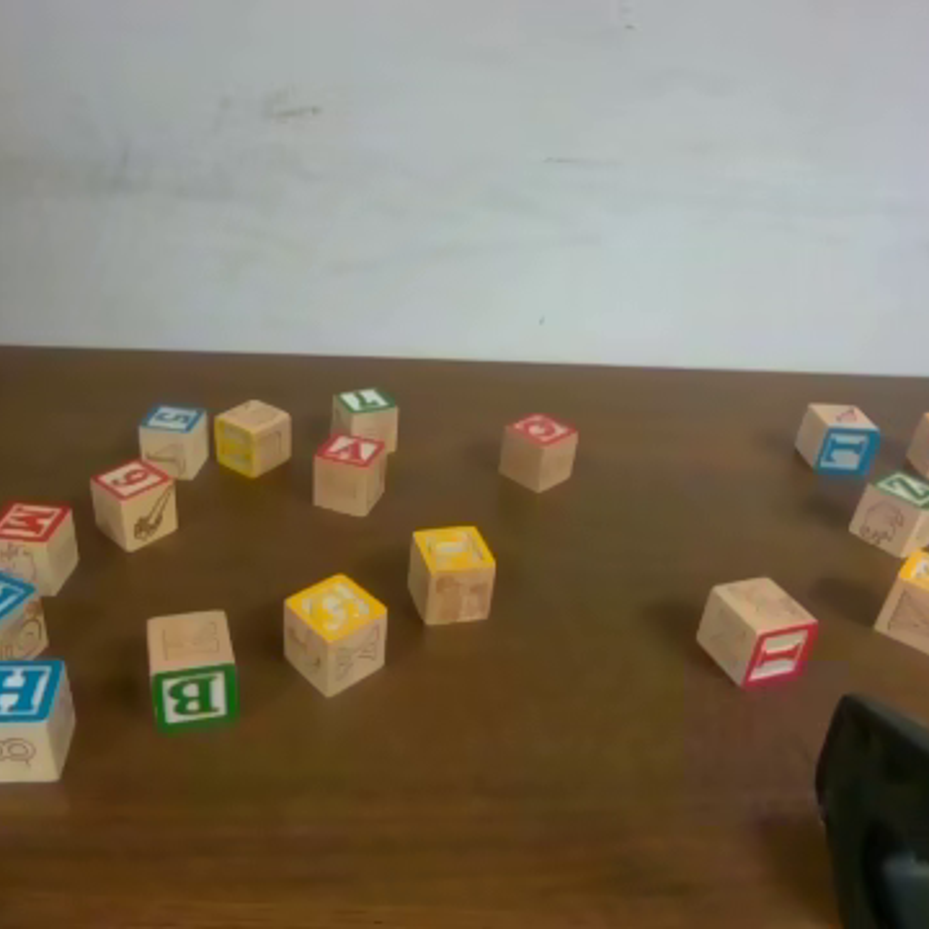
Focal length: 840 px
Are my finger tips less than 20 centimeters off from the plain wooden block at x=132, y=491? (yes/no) No
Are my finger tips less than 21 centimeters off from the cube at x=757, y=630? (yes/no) No
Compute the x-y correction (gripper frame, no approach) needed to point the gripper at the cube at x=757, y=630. Right 16.0 centimeters and down 13.2 centimeters
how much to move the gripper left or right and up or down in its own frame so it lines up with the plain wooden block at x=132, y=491 Left 10.6 centimeters and down 11.6 centimeters
